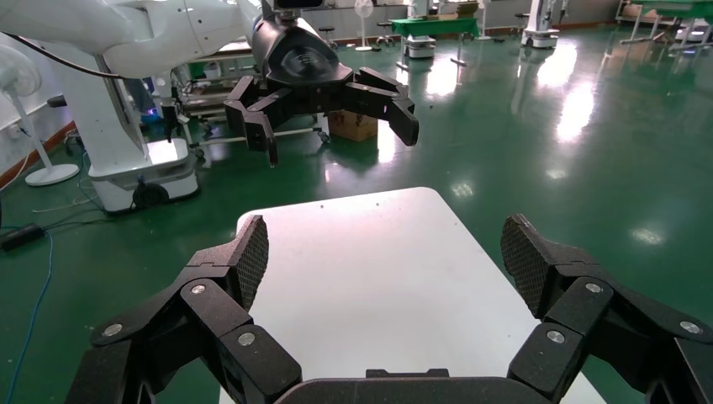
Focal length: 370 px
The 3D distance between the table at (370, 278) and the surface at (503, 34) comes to 6.75m.
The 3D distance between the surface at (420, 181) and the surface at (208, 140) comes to 1.83m.
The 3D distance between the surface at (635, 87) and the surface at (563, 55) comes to 1.42m.
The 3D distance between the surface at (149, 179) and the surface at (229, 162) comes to 0.67m.
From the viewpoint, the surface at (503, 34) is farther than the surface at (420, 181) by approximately 3.87m.
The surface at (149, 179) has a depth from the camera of 2.08m.
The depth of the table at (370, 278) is 0.78m.
